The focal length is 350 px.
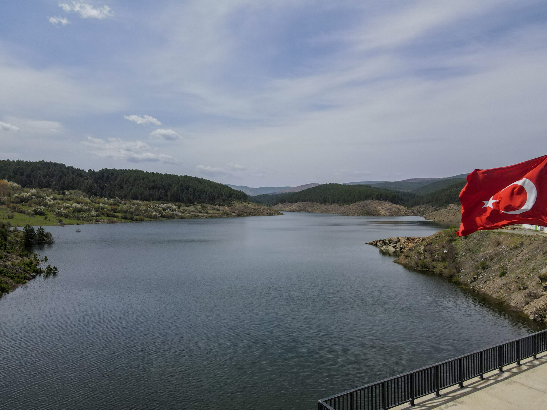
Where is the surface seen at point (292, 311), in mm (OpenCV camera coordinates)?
(1481, 8172, 27125)

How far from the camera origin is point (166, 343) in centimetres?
2089

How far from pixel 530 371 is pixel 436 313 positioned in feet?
45.3

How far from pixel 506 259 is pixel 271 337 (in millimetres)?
26270

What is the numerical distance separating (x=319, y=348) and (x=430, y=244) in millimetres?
36647

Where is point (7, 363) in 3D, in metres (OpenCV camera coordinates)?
(-13.61, 8.10, 18.12)

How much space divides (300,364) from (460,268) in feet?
97.6

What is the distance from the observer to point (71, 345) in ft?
67.2

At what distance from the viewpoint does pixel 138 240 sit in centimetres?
7719

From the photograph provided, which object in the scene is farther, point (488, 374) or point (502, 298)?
point (502, 298)

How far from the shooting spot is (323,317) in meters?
25.8

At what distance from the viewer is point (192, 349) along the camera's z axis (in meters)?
19.9

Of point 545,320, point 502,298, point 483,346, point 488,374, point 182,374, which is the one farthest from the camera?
point 502,298

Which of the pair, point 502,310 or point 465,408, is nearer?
point 465,408

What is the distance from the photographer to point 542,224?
1184 cm

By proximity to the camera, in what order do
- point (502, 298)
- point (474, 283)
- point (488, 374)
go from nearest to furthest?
point (488, 374), point (502, 298), point (474, 283)

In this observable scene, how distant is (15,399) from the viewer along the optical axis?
48.9 feet

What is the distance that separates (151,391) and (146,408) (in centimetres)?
125

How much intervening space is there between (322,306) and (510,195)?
18.3m

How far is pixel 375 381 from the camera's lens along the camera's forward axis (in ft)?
51.0

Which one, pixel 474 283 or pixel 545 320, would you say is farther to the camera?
pixel 474 283

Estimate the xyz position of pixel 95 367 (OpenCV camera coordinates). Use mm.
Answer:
(-8924, 8153, 17750)

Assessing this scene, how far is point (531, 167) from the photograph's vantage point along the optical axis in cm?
1284
